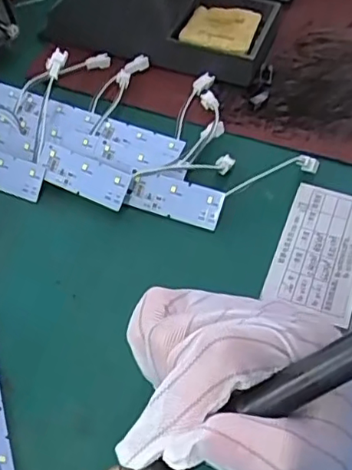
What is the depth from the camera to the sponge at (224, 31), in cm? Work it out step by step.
Edges: (188, 20), (255, 35)
Real span parallel to the image plane: about 5.4 cm
Apparent span = sqrt((255 - 188)^2 + (35 - 20)^2) = 69 px
Focal length: about 570 px
Depth = focal length * real span / apparent span = 570 * 5.4 / 69 = 44.6 cm
